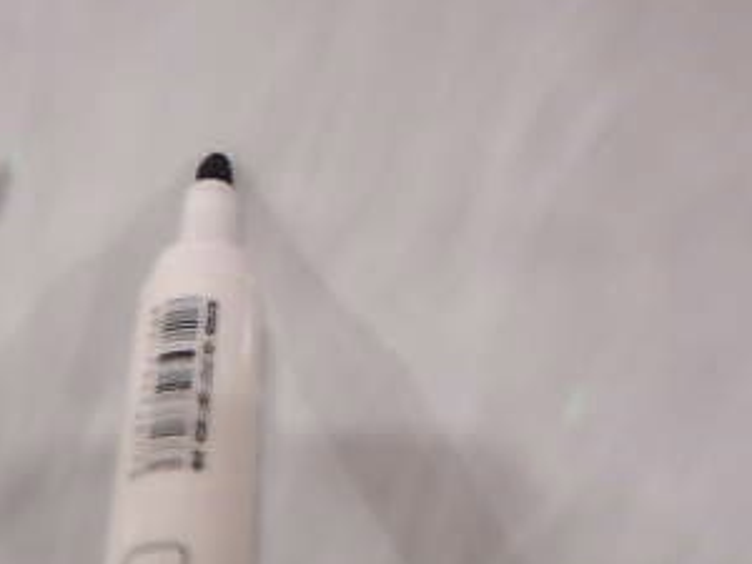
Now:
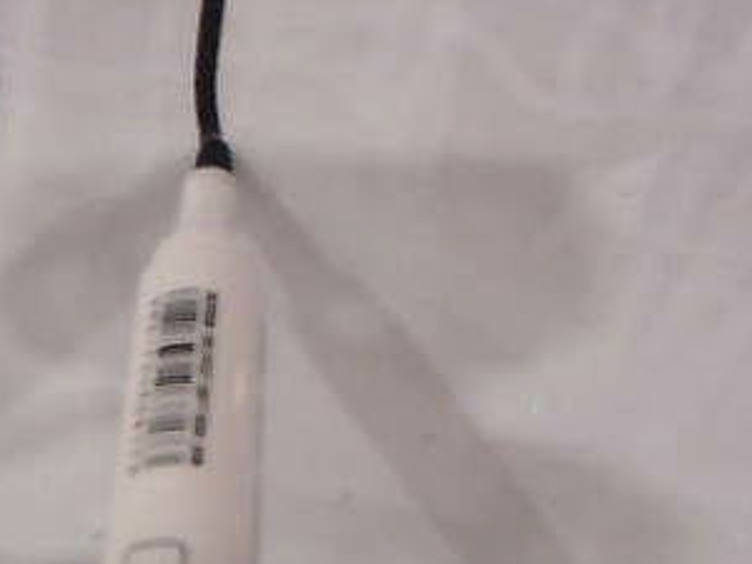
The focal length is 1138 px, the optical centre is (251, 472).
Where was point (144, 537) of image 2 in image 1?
moved
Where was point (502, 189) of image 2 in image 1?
out of view
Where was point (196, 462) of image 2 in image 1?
moved
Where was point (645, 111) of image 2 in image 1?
out of view
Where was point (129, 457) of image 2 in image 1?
moved
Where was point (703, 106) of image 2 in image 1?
out of view
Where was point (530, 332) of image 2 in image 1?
out of view
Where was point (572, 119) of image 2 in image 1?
out of view
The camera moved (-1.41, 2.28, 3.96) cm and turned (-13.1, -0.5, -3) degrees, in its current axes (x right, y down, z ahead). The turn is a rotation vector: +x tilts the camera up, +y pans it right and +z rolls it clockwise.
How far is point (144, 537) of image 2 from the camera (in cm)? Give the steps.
In image 1: it moved, so can't triangulate
Depth by eye ≈ 10.7 cm
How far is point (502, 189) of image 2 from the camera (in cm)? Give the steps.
In image 1: out of view, so can't triangulate
Depth by eye ≈ 13.8 cm
